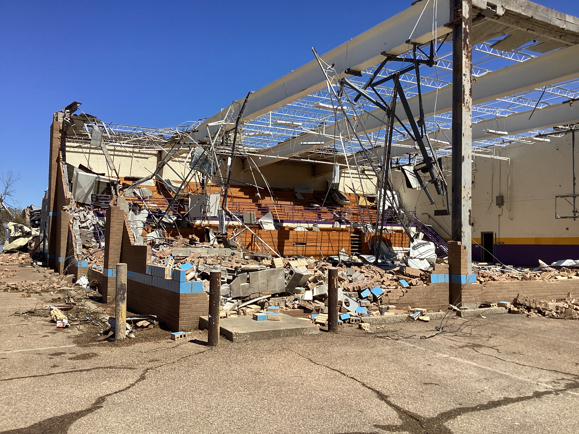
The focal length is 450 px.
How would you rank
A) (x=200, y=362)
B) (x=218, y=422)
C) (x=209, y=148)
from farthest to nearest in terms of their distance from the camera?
(x=209, y=148), (x=200, y=362), (x=218, y=422)

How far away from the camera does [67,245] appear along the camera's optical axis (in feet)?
65.2

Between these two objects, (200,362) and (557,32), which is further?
(557,32)

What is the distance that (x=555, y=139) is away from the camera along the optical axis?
2612 cm

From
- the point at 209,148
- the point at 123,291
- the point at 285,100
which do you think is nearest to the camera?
the point at 123,291

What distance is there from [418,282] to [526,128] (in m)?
14.2

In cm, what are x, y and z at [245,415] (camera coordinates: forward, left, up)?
(501, 49, -220)

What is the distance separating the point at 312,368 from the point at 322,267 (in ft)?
26.8

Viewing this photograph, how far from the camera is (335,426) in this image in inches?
186

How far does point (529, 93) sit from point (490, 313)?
40.9 ft

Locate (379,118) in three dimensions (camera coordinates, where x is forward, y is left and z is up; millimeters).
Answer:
(21922, -4367, 4772)

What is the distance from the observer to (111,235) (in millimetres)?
13234

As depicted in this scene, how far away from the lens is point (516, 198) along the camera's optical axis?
2836cm

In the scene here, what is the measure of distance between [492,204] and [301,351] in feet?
84.9

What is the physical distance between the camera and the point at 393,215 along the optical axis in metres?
28.6

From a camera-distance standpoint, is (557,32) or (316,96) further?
(316,96)

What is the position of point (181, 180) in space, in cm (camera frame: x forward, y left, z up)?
(3391, 813, 274)

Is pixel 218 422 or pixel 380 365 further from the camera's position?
pixel 380 365

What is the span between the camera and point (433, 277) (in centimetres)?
1257

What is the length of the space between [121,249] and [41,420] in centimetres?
900

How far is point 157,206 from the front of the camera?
27172 mm

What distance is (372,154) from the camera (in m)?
28.7

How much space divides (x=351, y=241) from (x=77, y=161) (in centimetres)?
1914
